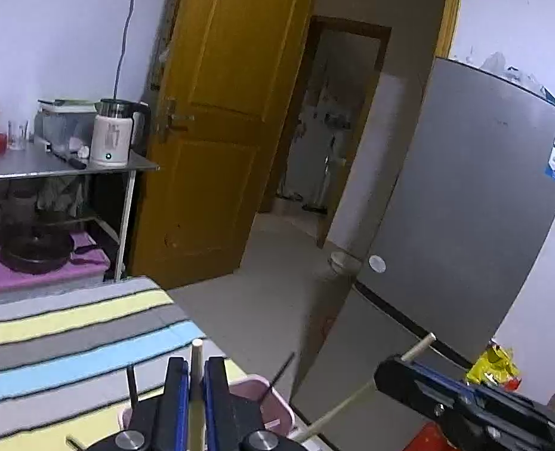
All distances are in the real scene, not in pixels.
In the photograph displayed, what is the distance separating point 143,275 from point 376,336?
43.93 inches

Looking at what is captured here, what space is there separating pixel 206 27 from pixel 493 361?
1.674 meters

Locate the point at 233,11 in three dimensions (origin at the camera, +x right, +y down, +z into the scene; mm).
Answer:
(-143, -952, 1421)

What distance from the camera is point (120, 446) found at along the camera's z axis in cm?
6.5

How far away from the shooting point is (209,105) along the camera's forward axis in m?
1.565

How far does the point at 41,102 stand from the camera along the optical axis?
1.132 metres

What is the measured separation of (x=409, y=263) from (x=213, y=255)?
125.5 centimetres

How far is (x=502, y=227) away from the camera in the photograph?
88.3cm

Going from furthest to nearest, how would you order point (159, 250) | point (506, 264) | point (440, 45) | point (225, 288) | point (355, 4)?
1. point (355, 4)
2. point (225, 288)
3. point (159, 250)
4. point (440, 45)
5. point (506, 264)

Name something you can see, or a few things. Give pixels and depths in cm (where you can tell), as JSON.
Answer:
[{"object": "pale wooden chopstick", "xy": [197, 429]}, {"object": "pink utensil holder", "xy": [278, 408], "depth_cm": 31.3}, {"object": "open yellow door", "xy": [227, 94], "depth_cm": 161.9}, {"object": "grey fridge", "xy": [472, 213], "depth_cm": 93.9}]

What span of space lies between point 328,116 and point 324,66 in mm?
613

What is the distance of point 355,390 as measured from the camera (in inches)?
46.72

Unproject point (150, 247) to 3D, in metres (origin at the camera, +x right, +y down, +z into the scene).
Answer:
(-0.587, 0.095, 1.634)

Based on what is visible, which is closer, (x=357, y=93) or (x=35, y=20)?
(x=35, y=20)

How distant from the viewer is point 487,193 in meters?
0.905

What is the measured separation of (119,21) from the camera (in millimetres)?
1378

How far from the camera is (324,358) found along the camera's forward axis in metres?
1.273

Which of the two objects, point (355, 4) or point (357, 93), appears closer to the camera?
point (355, 4)
